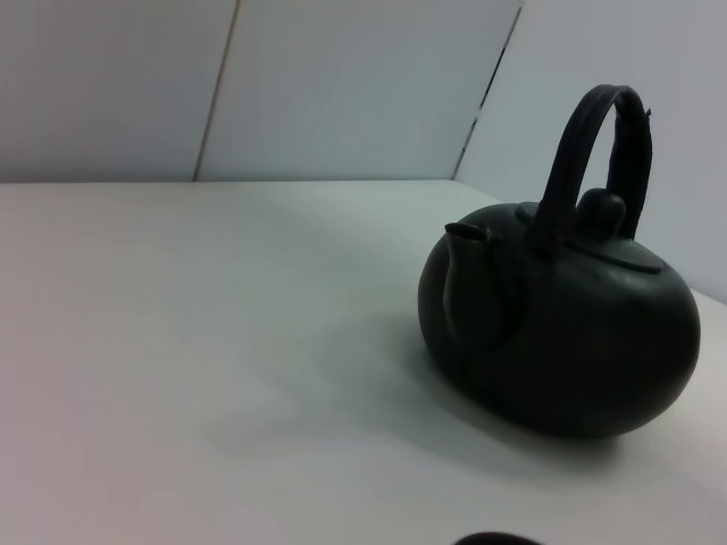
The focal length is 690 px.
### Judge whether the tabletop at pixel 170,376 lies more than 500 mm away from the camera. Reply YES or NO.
NO.

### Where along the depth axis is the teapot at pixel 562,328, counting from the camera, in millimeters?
289

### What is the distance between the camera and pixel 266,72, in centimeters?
50.8

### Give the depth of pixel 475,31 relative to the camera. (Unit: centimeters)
70.7

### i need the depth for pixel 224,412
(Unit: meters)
0.263

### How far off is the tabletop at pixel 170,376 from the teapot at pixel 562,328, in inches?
6.3

